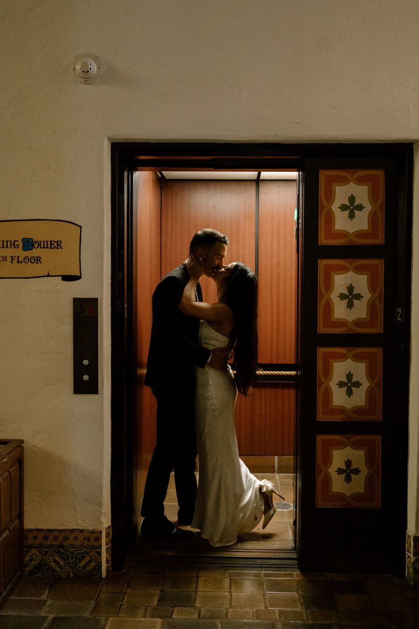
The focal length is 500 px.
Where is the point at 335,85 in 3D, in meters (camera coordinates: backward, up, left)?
(-2.60, 1.19, -0.66)

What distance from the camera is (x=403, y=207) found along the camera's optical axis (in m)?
2.70

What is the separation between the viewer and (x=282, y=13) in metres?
2.58

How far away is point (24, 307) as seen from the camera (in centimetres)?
270

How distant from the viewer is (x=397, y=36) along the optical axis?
257 cm

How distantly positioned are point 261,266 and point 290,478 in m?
1.92

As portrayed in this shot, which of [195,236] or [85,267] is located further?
[195,236]

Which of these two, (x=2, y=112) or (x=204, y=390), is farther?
(x=204, y=390)

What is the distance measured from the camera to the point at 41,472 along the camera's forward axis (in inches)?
108

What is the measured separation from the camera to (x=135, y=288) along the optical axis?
3.10 m

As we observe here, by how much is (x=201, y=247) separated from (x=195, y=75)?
1.03m

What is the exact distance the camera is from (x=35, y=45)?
8.56 feet

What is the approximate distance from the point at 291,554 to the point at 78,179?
2.44 m

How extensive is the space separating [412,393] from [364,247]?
835 millimetres

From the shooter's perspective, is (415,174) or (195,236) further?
(195,236)

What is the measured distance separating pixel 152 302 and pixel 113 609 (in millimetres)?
1664

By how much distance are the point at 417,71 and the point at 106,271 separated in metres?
1.93

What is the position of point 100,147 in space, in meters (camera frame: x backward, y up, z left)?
(-2.63, 0.88, 0.58)

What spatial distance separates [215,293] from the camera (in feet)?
15.6

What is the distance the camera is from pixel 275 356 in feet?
15.4

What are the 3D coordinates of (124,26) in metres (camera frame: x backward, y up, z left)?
(-2.59, 1.49, 0.44)
